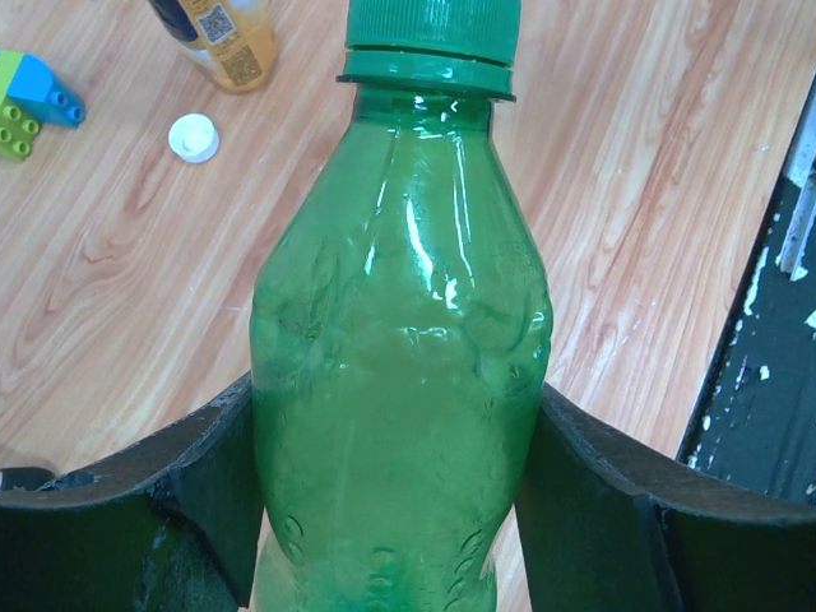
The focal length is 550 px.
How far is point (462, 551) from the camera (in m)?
0.102
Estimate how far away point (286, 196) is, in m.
0.350
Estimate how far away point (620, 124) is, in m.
0.341
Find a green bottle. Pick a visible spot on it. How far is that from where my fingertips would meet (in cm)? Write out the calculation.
Where the fingertips would meet: at (394, 375), depth ~ 14.9 cm
Green bottle: at (398, 346), depth ~ 9.1 cm
Ahead = object depth - fingertip depth = 9.1 - 14.9 = -5.8 cm
Right of the fingertips ~ 0.1 cm
Down from the fingertips ~ -1.2 cm
Distance = sqrt(ahead**2 + right**2 + down**2) = sqrt((-5.8)**2 + 0.1**2 + (-1.2)**2) = 5.9 cm
